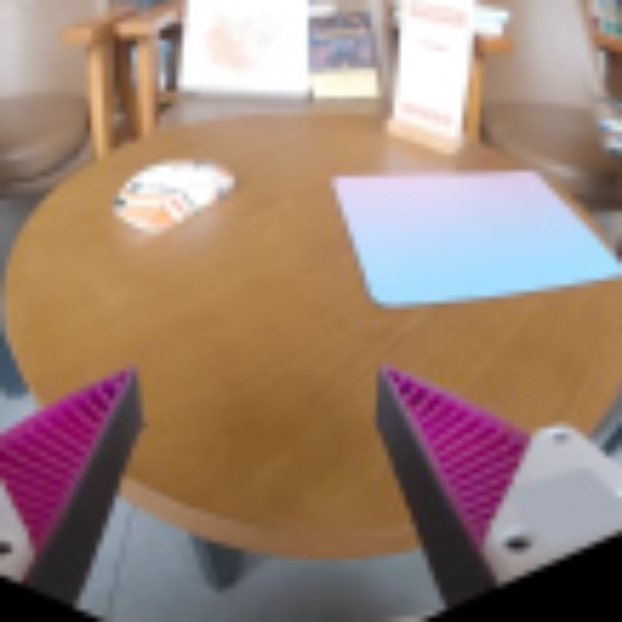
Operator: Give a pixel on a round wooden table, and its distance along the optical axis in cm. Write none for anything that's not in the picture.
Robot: [311, 379], 32.3 centimeters
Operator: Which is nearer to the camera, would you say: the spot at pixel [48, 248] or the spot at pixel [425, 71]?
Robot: spot at pixel [48, 248]
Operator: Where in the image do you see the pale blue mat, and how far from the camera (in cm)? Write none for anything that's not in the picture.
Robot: [476, 236], 44.8 centimeters
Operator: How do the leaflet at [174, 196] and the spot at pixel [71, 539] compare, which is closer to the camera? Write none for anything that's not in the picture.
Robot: spot at pixel [71, 539]
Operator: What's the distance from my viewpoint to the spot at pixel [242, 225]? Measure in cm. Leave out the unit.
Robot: 44.9
